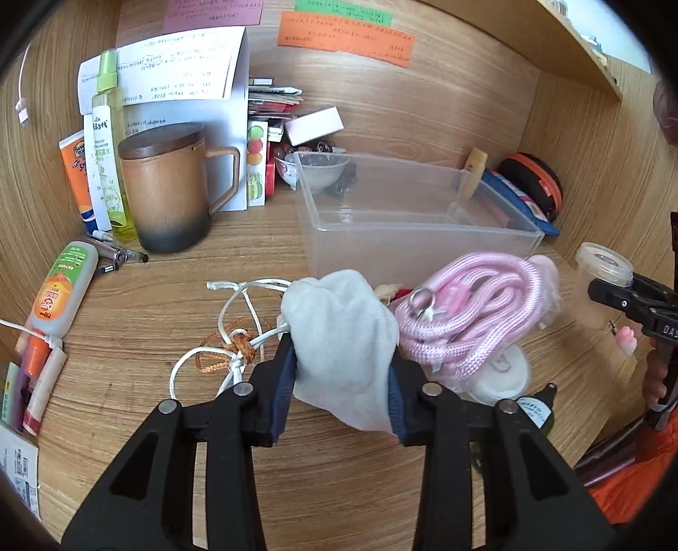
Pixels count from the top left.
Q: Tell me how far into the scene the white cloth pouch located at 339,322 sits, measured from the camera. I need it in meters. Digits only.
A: 0.106
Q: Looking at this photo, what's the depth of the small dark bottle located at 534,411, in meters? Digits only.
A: 0.111
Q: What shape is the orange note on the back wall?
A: It is a long rectangle.
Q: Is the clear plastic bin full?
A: No, it looks mostly empty.
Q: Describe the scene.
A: A black gripper holds a white cloth pouch over a cluttered wooden desk. Around it are a brown mug, bottles, a clear plastic bin and a coiled pink rope. Papers and colored notes are at the back, and another gripper is visible at the right.
